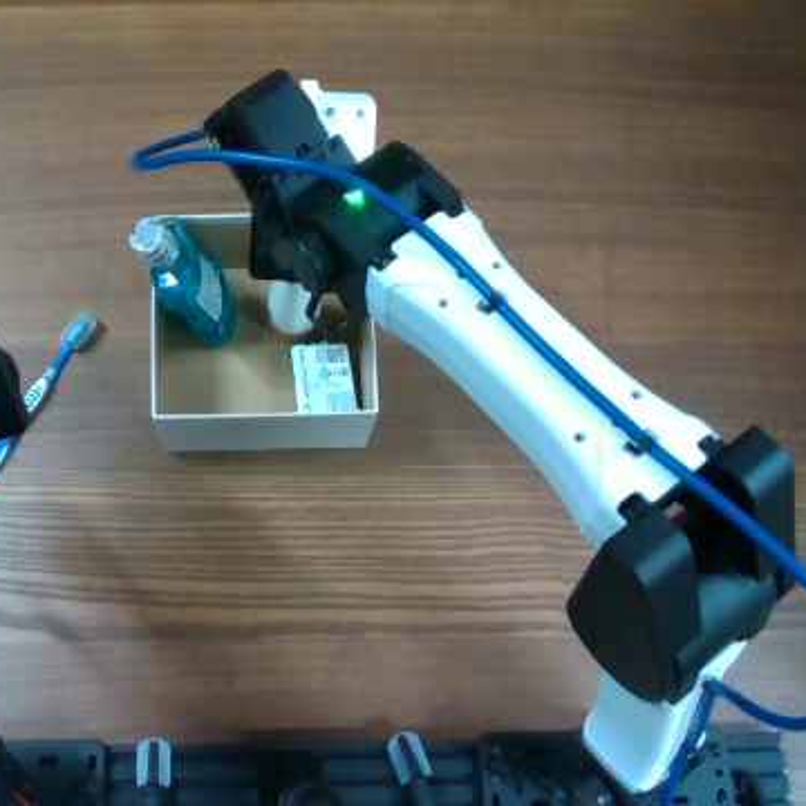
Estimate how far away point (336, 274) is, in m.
0.54
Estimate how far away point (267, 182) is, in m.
0.60
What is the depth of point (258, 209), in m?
0.71
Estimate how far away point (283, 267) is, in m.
0.71
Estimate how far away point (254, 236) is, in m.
0.71
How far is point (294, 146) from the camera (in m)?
0.58
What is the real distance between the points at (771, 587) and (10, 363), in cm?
47.6
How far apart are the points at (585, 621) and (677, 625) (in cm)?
5.9
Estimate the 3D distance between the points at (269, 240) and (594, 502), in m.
0.33
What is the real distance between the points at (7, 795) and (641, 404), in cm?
52.0
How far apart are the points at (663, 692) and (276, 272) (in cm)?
37.3
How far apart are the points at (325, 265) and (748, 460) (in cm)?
22.2
